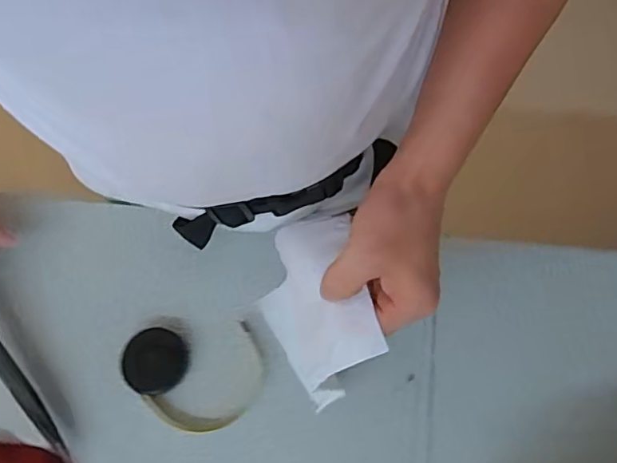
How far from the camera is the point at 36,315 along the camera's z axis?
49.6 centimetres

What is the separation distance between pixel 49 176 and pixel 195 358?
8.62 inches

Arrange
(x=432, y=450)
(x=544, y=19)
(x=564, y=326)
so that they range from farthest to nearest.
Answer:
1. (x=564, y=326)
2. (x=432, y=450)
3. (x=544, y=19)

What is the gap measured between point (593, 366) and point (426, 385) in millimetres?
155

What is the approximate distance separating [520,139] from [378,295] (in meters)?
0.191

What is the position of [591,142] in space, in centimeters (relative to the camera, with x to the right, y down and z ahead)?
(19.9, -6.2, 37.3)

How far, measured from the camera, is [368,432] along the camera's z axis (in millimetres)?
453

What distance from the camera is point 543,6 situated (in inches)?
12.57

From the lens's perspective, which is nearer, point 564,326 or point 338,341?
point 338,341

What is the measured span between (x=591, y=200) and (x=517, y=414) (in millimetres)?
198

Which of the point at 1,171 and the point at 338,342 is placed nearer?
the point at 338,342

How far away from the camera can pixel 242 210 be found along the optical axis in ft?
1.306

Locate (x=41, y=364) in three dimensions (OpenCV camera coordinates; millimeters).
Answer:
(-236, 118, 484)

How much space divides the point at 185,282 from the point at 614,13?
39.5cm

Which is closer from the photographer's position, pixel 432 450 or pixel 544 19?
pixel 544 19

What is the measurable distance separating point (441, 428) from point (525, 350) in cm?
10.7

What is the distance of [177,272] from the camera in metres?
0.505

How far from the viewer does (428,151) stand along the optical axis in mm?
321

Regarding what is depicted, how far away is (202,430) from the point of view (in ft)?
1.461

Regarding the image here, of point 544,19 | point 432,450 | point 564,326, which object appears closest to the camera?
point 544,19

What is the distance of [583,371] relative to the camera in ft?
1.559

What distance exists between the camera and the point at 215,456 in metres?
0.459

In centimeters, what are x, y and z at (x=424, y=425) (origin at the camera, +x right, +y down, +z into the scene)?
(9.7, 16.3, 45.0)
